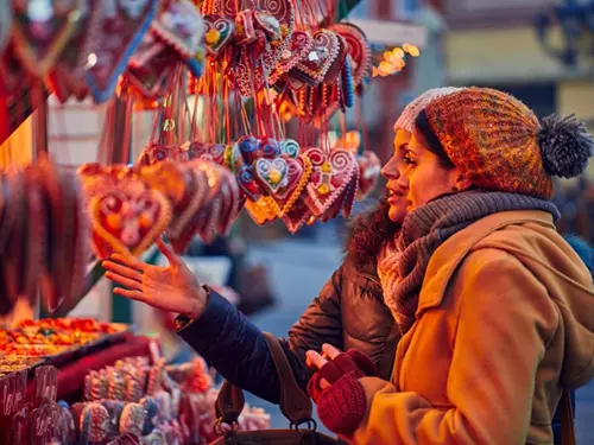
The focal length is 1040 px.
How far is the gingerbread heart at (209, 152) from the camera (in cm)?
272.1
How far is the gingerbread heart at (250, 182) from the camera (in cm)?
279.1
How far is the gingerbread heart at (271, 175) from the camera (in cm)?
282.0
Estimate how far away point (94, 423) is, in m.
2.957
